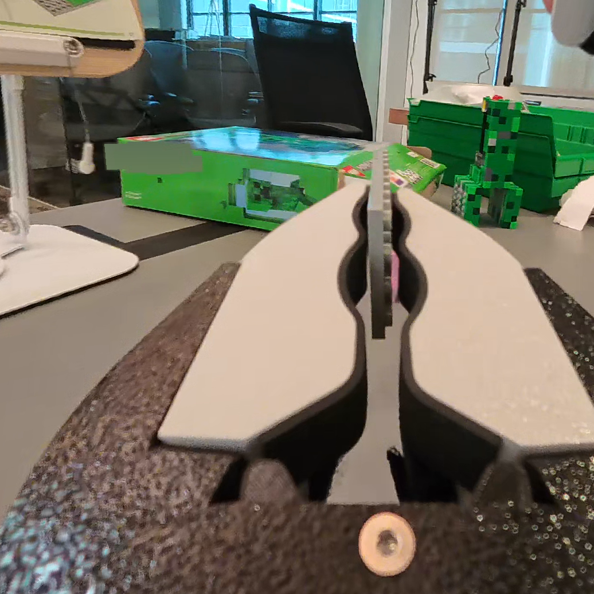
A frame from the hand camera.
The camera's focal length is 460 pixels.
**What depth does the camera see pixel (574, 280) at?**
Pixel (574, 280) is at a depth of 0.375 metres.

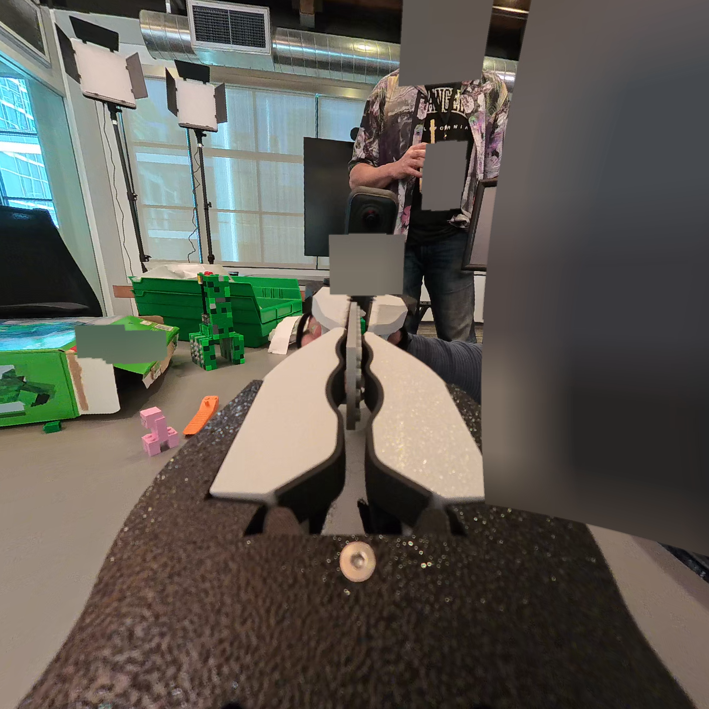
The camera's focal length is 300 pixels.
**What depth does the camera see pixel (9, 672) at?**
Pixel (9, 672) is at a depth of 0.123 metres.

